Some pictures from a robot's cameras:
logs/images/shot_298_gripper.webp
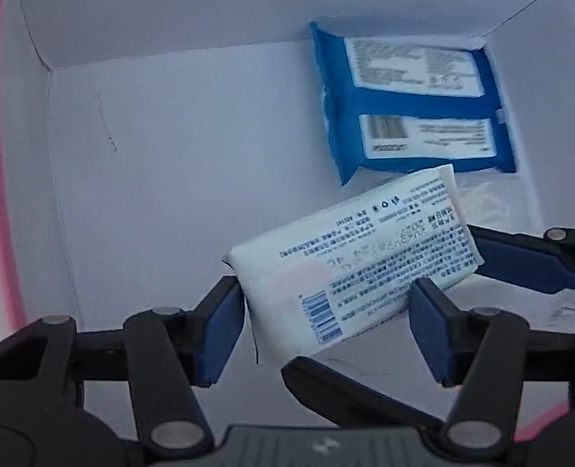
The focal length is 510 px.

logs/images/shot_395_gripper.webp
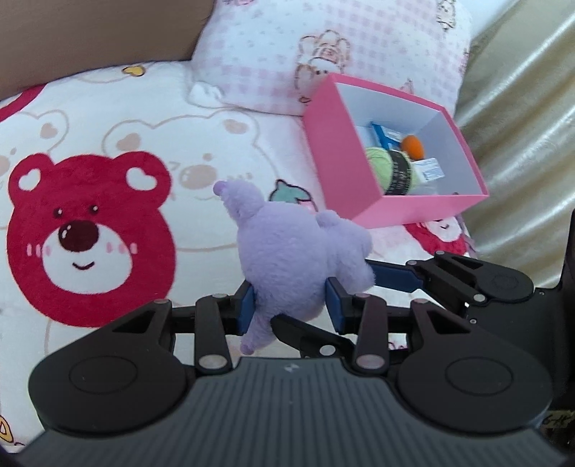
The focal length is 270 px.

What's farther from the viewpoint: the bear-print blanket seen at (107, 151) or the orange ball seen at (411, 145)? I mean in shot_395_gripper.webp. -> orange ball
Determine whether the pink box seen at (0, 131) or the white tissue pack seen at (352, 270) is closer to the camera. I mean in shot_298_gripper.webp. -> pink box
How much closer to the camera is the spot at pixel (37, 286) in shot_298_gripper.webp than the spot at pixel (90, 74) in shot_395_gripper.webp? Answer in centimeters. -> 15.6
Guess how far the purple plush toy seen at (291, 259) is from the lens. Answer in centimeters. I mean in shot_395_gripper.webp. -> 13.9
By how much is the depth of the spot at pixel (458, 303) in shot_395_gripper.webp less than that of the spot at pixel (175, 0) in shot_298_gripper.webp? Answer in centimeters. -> 6.4
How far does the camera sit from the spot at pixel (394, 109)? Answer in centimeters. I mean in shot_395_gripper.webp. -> 43.7
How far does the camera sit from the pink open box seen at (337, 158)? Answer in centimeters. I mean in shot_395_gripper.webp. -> 33.9
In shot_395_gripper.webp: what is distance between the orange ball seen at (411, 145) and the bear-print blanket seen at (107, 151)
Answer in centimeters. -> 48.4
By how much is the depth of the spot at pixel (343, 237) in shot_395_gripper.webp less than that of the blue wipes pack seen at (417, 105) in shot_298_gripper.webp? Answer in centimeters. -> 7.9
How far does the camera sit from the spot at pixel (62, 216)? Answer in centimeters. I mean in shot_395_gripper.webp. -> 22.6
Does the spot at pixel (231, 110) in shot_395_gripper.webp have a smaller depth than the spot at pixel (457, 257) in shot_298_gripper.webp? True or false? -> false
